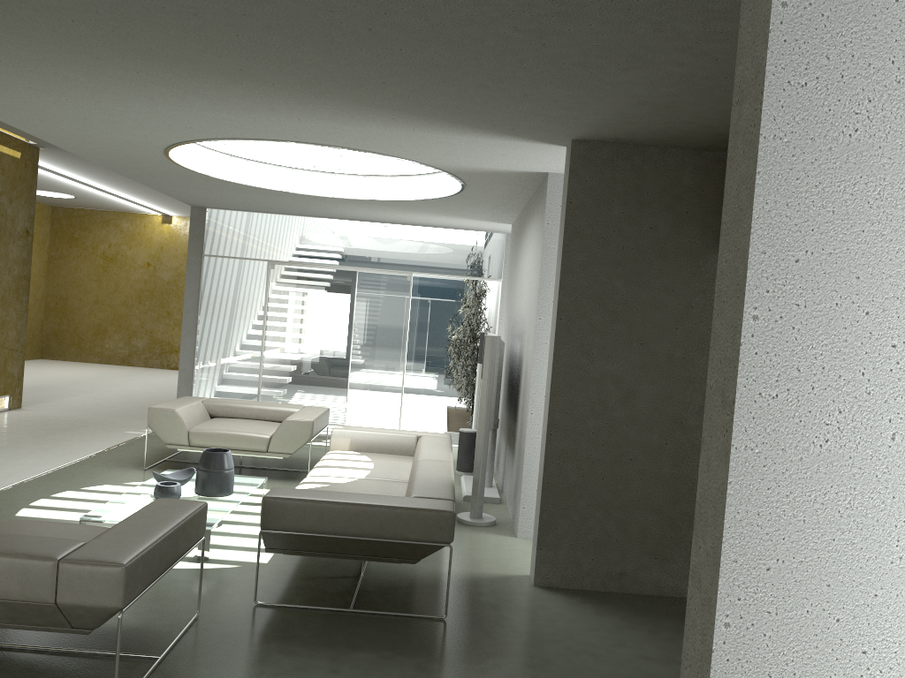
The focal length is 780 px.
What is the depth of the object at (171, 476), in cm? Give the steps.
Opposite edges: (153, 477), (195, 472)
Real size: about 30.6 cm
Size in pixels = sqrt((195 - 153)^2 + (477 - 472)^2) = 42 px
Depth = focal length * real size / size in pixels = 780 * 30.6 / 42 = 568.3 cm
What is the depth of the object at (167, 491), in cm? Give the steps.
Opposite edges: (154, 489), (181, 489)
Real size: about 18.3 cm
Size in pixels = 181 - 154 = 27 px
Depth = focal length * real size / size in pixels = 780 * 18.3 / 27 = 528.7 cm
